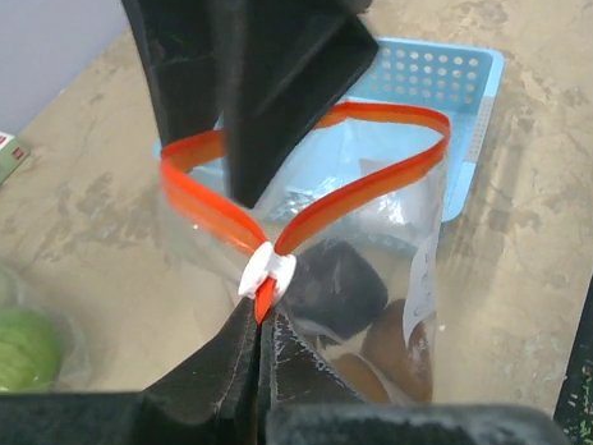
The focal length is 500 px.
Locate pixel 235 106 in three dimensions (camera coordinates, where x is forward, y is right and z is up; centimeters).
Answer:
(16.7, -2.0, 3.9)

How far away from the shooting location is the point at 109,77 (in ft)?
2.317

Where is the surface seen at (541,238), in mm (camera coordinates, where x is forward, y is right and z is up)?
(450, 222, -15)

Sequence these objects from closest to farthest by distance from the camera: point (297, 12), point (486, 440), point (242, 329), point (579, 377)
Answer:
1. point (486, 440)
2. point (242, 329)
3. point (297, 12)
4. point (579, 377)

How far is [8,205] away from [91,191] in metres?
0.111

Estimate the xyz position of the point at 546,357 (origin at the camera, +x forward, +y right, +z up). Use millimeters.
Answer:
(393, 198, -107)

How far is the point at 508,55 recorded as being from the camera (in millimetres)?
586

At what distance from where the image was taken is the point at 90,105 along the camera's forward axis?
0.677 m

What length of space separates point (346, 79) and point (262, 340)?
0.390 feet

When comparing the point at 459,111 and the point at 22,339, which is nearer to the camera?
the point at 22,339

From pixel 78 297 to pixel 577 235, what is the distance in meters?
0.483

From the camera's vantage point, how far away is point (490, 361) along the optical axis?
15.73 inches

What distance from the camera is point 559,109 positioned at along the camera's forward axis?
52.9 centimetres

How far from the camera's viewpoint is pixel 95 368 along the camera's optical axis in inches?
18.00

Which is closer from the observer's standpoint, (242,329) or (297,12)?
(242,329)

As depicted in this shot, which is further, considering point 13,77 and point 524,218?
point 13,77

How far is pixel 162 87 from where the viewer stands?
0.199 metres

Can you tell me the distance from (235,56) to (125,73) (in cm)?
61.2

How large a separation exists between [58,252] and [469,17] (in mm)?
578

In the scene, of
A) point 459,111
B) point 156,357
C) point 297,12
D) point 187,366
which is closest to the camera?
point 187,366

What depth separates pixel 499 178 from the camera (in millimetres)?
494

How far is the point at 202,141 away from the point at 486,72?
1.213ft

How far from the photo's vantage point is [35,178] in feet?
2.025
